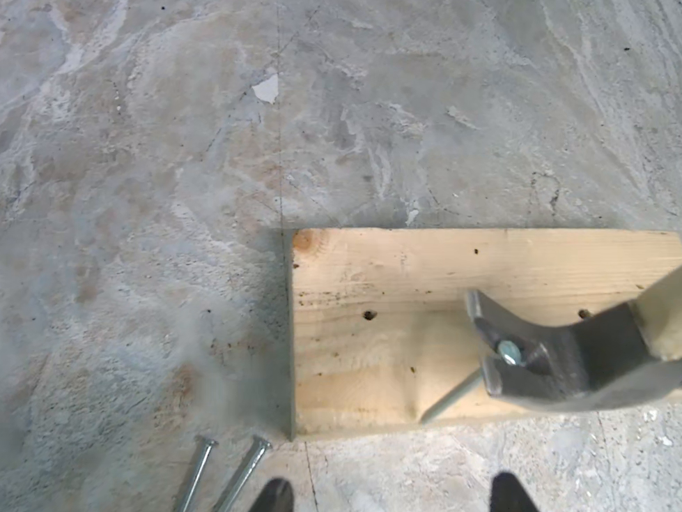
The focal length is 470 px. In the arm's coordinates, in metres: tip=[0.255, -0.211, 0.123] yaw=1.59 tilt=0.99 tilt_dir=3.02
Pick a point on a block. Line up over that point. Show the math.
Block: at (384, 277)
Spot straight below the gripper: (336, 497)
Offset right in the picture ≈ 0.013 m
Offset up in the picture ≈ 0.078 m
Picture right, in the arm's axes = (cos(yaw), sin(yaw)) = (cos(1.59), sin(1.59)) = (-0.019, 1.000)
Picture up, in the arm's axes = (-sin(yaw), cos(yaw)) = (-1.000, -0.019)
Move = offset right * picture right + offset up * picture up = 0.013 * (-0.019, 1.000) + 0.078 * (-1.000, -0.019) = (-0.078, 0.012) m
New position = tip + move = (0.255, -0.211) + (-0.078, 0.012) = (0.177, -0.199) m
Length of the move = sqrt((-0.078)^2 + 0.012^2) = 0.079 m
Lined up before moving (within 0.02 m)? 0.079 >= 0.02, so no
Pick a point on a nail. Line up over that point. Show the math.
Nail: at (455, 393)
Spot straight below the gripper: (336, 497)
Offset right in the picture ≈ 0.041 m
Offset up in the picture ≈ 0.033 m
Picture right, in the arm's axes = (cos(yaw), sin(yaw)) = (cos(1.59), sin(1.59)) = (-0.019, 1.000)
Picture up, in the arm's axes = (-sin(yaw), cos(yaw)) = (-1.000, -0.019)
Move = offset right * picture right + offset up * picture up = 0.041 * (-0.019, 1.000) + 0.033 * (-1.000, -0.019) = (-0.034, 0.040) m
New position = tip + move = (0.255, -0.211) + (-0.034, 0.040) = (0.221, -0.171) m
Length of the move = sqrt((-0.034)^2 + 0.040^2) = 0.052 m
Lined up before moving (within 0.02 m)? 0.052 >= 0.02, so no
